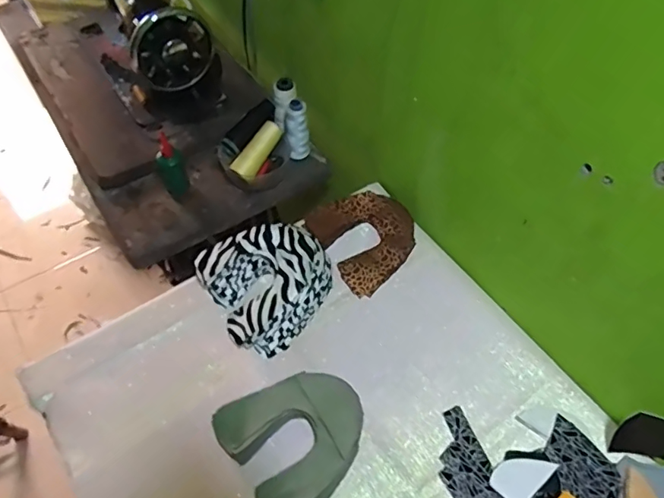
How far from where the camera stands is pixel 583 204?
52.7 centimetres

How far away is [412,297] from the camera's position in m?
0.758

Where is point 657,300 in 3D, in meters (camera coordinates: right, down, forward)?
(0.332, 0.052, 0.503)

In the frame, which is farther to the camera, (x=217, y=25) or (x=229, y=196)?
(x=217, y=25)

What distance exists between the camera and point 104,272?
1659 mm

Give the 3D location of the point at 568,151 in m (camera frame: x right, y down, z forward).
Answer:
(0.248, -0.102, 0.518)

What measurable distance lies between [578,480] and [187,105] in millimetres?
845

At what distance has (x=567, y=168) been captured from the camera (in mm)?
527

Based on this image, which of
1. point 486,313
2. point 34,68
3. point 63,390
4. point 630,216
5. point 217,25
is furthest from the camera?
point 217,25

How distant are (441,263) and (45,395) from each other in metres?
0.595

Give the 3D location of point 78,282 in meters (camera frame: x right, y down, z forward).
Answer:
(-0.828, 0.110, 1.612)

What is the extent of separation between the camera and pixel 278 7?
940mm

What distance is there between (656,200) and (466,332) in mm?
335

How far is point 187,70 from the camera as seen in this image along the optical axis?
0.852 meters

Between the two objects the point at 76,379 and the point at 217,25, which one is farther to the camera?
the point at 217,25

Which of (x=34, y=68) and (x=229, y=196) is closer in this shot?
(x=229, y=196)

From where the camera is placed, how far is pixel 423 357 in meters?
0.703

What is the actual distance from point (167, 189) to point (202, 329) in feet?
0.895

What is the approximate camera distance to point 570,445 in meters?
0.617

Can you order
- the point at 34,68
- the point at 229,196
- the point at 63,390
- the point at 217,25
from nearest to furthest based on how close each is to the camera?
the point at 63,390 → the point at 229,196 → the point at 34,68 → the point at 217,25

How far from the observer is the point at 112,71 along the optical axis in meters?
0.990

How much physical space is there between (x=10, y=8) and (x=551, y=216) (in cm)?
132.7

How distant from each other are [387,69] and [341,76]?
0.466ft
